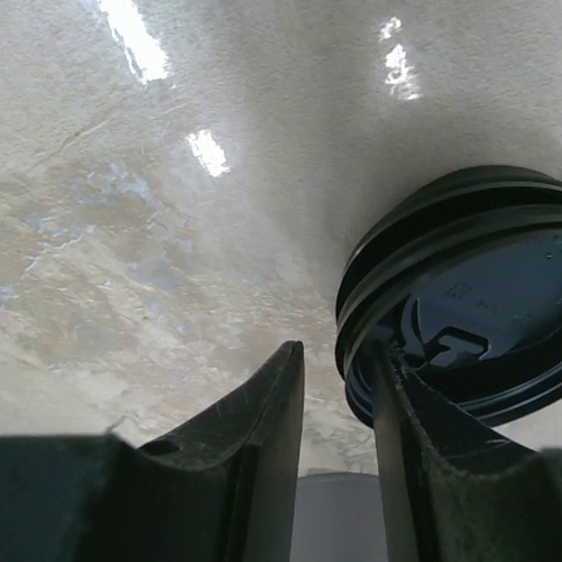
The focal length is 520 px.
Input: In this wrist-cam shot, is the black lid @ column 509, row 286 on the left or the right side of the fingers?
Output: right
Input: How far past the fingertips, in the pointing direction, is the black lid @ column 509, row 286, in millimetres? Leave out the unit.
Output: 17
